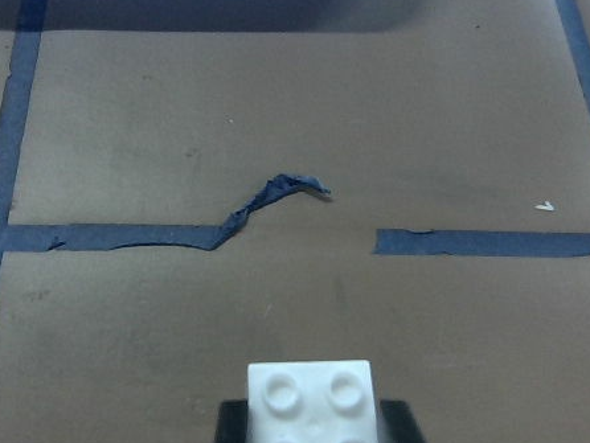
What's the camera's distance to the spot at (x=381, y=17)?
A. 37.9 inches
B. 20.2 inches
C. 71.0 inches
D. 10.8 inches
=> D
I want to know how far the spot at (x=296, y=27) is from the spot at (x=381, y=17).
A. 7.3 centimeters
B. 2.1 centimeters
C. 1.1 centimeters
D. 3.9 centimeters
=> D
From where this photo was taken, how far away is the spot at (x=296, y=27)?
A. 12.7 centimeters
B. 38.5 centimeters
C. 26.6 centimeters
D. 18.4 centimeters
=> C
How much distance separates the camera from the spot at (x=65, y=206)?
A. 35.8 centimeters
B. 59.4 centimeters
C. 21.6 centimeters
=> C
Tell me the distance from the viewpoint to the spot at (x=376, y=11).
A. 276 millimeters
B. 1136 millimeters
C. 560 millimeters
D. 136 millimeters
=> A
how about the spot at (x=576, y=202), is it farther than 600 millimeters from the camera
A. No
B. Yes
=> A
